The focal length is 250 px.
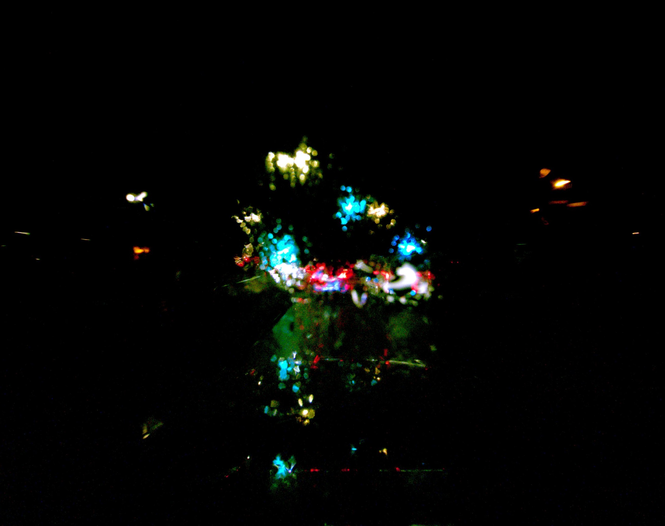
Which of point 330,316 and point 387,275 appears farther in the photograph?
point 330,316

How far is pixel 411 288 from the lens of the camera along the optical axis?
27.5ft

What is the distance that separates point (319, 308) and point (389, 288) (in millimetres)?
3212

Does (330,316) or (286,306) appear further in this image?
(330,316)

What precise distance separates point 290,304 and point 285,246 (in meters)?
7.04

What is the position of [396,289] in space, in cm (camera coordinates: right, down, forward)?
(200, 91, 840)

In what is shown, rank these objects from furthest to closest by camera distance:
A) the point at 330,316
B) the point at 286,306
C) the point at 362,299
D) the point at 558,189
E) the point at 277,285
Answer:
the point at 277,285 > the point at 558,189 > the point at 362,299 > the point at 330,316 > the point at 286,306

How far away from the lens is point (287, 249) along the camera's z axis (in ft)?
52.6

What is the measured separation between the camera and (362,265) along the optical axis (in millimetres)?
53570

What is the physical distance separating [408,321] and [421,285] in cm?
128

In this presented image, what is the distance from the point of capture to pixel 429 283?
8.52 metres

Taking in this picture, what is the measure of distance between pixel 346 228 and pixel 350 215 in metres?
41.1

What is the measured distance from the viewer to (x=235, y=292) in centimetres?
1474

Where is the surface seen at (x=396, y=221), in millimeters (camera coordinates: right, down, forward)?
(4024, -2724, 16939)

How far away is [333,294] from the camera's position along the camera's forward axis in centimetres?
1027

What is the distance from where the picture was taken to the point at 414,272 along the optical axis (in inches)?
332

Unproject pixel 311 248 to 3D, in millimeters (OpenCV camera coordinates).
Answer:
(-7211, -3554, 69069)

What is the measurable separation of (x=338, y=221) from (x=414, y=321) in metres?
52.2

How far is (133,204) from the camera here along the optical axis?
2036cm

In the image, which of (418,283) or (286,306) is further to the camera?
(286,306)

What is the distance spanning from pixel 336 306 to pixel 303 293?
1465 mm

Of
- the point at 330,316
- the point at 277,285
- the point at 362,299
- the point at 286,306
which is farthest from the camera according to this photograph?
the point at 277,285

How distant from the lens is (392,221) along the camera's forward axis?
56.1ft
